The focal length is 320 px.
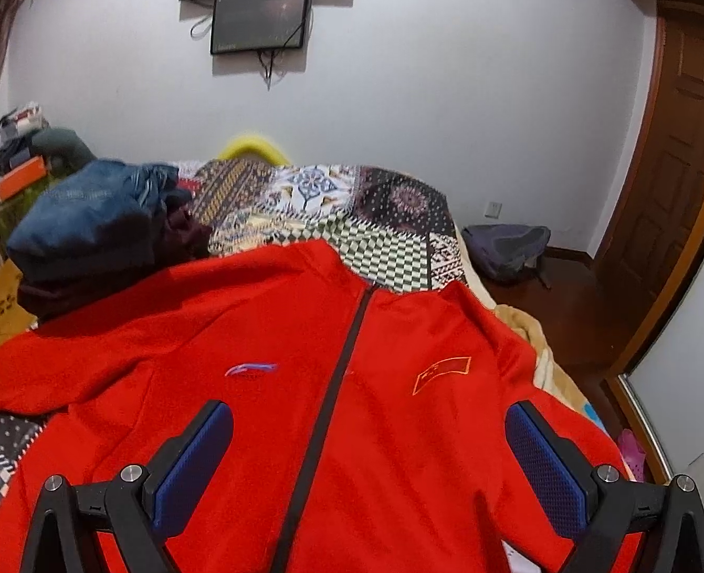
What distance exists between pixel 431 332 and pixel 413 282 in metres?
0.190

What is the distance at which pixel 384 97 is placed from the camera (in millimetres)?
1277

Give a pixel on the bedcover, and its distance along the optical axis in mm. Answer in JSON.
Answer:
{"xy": [323, 202], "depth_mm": 675}

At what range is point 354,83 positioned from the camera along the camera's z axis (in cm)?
123.2

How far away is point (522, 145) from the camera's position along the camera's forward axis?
1.413 m

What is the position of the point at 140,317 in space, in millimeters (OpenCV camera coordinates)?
(-265, 32, 339)

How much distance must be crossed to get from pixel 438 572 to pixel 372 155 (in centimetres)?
154.7

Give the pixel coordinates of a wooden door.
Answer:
(692, 140)

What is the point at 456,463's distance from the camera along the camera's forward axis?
177mm

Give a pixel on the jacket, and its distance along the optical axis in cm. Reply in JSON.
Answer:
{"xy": [376, 365], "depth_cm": 33.2}

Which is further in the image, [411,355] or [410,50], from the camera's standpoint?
[410,50]

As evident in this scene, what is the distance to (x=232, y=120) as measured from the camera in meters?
1.282

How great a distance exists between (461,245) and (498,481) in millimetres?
589

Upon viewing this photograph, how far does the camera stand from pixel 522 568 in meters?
0.119

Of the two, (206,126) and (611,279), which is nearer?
(206,126)

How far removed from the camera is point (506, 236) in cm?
142.2

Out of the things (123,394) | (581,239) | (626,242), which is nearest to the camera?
(123,394)

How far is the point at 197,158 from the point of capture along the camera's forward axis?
1.364m

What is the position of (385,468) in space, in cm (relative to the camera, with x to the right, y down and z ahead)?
(2.3, 12.7, 19.8)

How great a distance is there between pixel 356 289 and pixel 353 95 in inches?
46.75
